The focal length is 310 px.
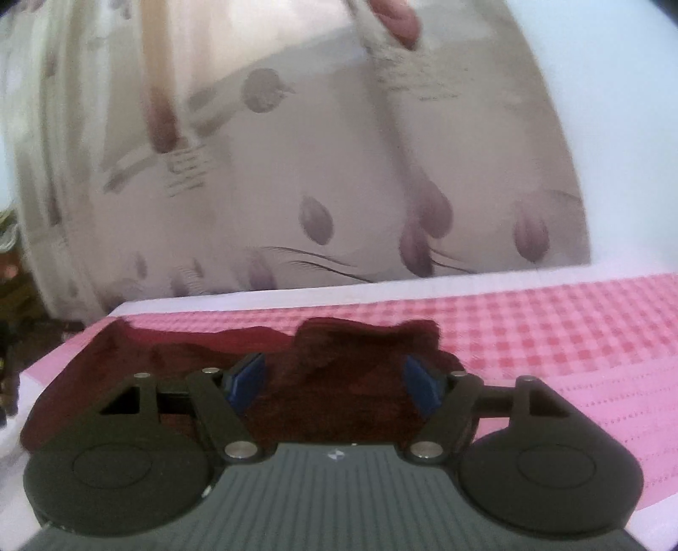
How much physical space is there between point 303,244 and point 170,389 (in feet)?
1.441

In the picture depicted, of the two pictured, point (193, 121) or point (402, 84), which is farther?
point (193, 121)

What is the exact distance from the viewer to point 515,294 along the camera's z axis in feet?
1.074

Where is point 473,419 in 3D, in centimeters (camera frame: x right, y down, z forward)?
(3.5, 3.5, 6.8)

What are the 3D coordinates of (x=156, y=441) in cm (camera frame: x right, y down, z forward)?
(-3.7, 3.3, 5.2)

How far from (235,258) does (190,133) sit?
24.5cm

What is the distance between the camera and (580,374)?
0.606 feet

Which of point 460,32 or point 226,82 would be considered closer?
point 460,32

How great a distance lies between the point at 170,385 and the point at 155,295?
2.417 ft

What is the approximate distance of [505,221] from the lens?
37.2 cm

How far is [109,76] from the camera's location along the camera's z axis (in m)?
0.493

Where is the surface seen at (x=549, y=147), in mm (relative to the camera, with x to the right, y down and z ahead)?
(281, -174, 310)

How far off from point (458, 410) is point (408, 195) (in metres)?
0.373

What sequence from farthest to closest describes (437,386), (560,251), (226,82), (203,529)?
(226,82)
(560,251)
(437,386)
(203,529)

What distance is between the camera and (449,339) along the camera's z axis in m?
0.288

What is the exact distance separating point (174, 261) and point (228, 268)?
0.160 metres

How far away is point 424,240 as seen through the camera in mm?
421

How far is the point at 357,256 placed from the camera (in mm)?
480

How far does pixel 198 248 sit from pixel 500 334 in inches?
20.75

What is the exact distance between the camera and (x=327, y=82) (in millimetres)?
379

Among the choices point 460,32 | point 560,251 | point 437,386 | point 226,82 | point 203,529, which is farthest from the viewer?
point 226,82

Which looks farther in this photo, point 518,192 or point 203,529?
point 518,192

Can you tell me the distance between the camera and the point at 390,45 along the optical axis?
29.4cm
